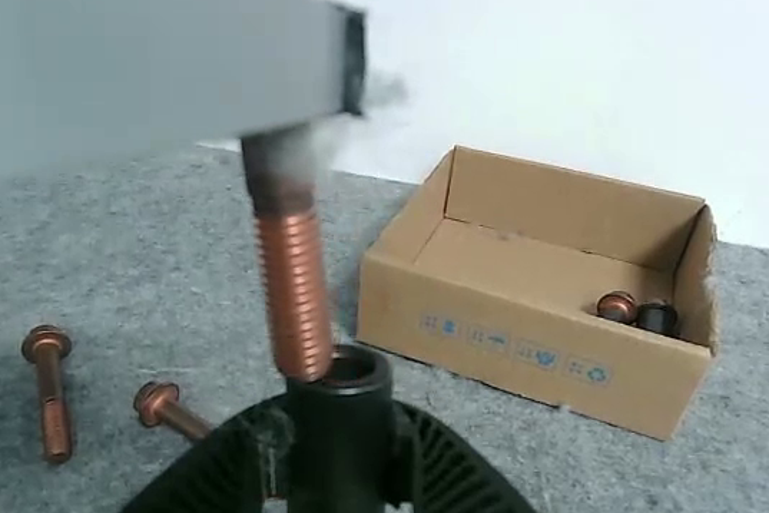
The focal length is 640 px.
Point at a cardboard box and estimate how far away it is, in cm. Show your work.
Location: (529, 351)
Edges: (385, 225), (718, 331)
Span in pixels = sqrt((718 - 385)**2 + (331 - 225)**2) = 349 px
Actual span ~ 15.6 cm
Depth = focal length * actual span / span in pixels = 640 * 15.6 / 349 = 28.6 cm
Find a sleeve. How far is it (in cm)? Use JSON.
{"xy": [332, 505], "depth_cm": 11.1}
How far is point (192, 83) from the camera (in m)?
0.06
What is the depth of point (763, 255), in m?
0.42
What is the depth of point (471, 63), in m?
0.43
